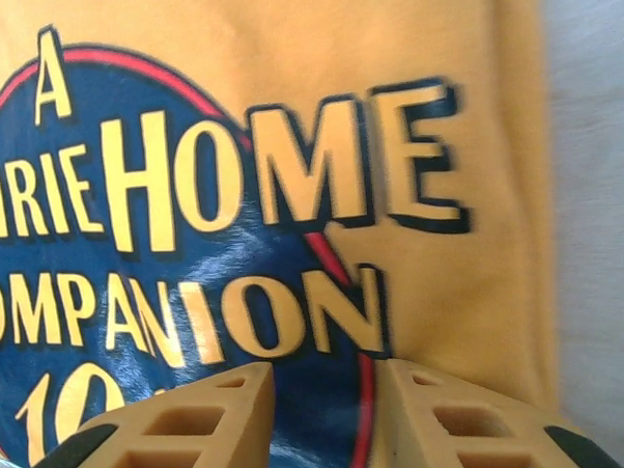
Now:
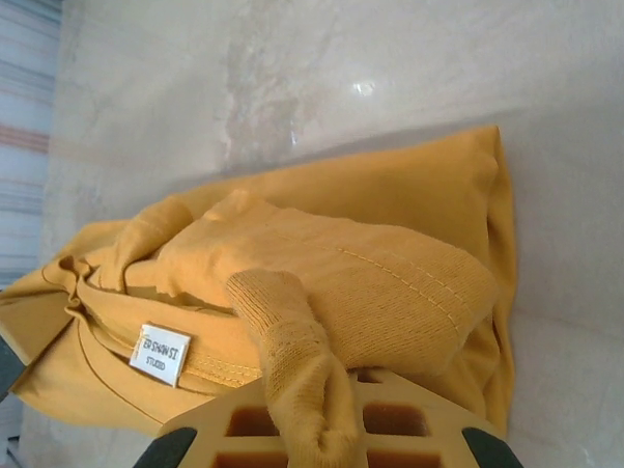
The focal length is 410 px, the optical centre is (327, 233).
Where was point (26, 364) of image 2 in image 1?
out of view
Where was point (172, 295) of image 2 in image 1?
out of view
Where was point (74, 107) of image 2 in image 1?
out of view
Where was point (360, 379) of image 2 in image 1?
on the gripper
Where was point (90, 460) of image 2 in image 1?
out of view
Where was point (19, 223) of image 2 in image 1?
out of view
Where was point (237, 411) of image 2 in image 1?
on the gripper
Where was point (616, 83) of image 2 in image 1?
out of view
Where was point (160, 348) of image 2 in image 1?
out of view
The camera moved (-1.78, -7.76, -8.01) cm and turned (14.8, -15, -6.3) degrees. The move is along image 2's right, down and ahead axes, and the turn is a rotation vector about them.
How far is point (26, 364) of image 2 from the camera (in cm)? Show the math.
In image 1: out of view, so can't triangulate
Estimated depth ≈ 22.4 cm
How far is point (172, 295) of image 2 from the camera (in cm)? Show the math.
In image 1: out of view, so can't triangulate
Estimated depth ≈ 15.3 cm
